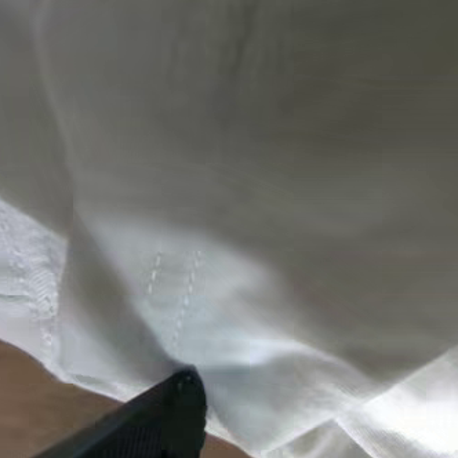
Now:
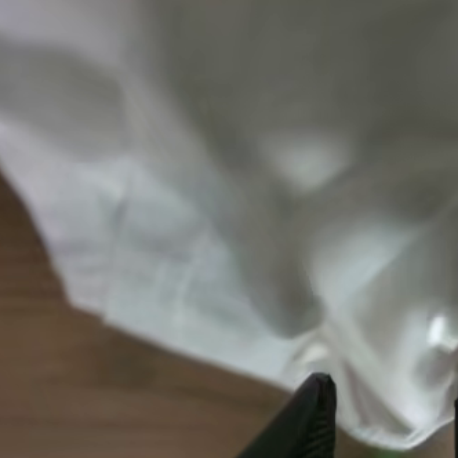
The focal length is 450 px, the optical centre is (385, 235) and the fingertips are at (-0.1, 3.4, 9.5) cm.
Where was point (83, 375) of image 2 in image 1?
[36, 432]
